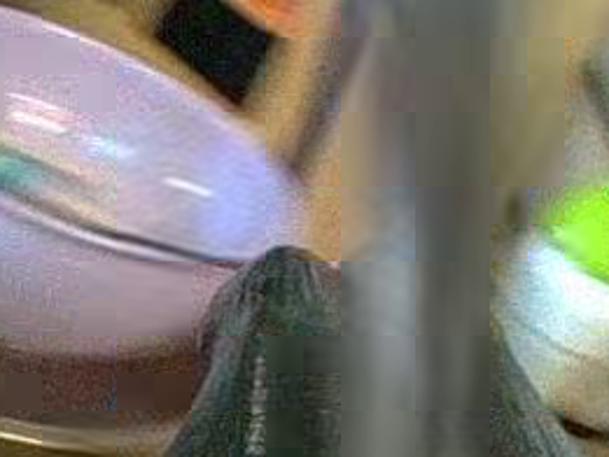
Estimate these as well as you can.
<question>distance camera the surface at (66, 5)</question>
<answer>39.7 centimeters</answer>
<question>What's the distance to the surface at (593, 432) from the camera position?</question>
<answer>41.1 centimeters</answer>
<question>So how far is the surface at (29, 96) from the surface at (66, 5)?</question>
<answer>9.5 centimeters</answer>
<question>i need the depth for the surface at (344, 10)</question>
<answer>31.4 centimeters</answer>
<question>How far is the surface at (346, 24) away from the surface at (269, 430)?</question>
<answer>26.0 centimeters</answer>
